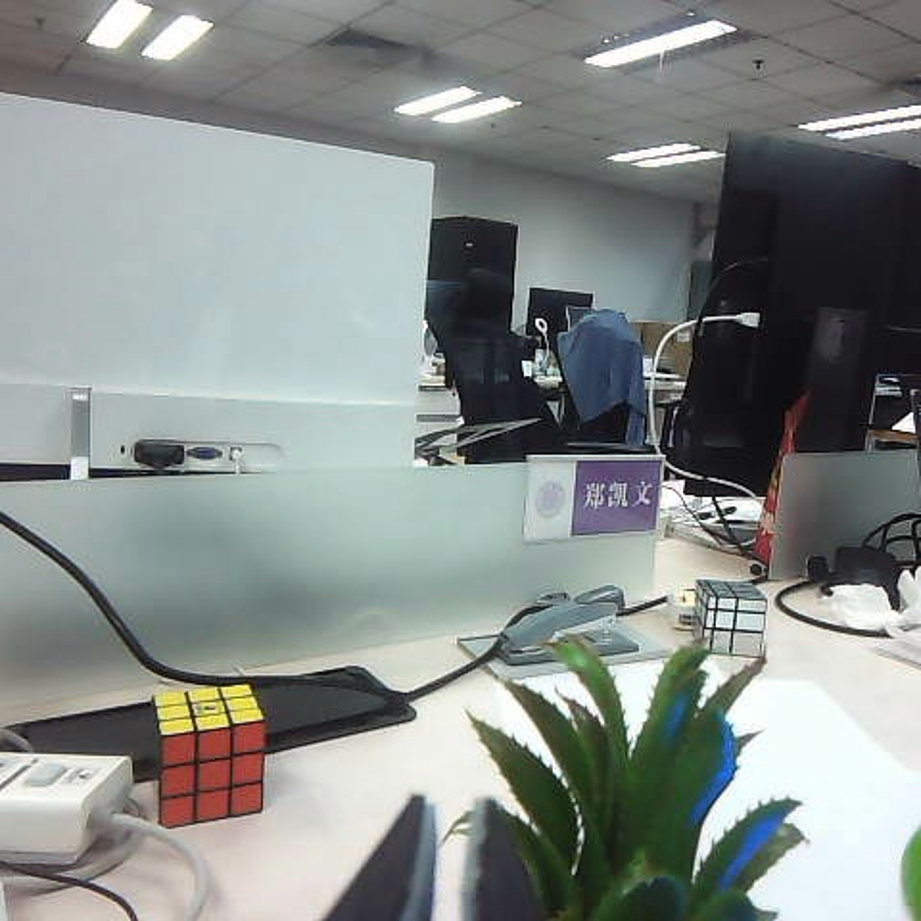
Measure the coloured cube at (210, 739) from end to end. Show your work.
True size ≈ 7.6 cm
Edges: (208, 687), (214, 817)
Size in pixels = √((214 − 208)² + (817 − 687)²) = 130 px
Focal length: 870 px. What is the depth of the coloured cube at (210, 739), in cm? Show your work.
Distance = focal length × true size ÷ size in pixels = 870 × 7.6 ÷ 130 = 50.9 cm
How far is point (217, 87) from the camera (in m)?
6.037
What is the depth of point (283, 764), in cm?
57.4
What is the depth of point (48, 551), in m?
0.589
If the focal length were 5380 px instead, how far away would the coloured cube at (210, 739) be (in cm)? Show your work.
Distance = focal length × true size ÷ size in pixels = 5380 × 7.6 ÷ 130 = 314.5 cm
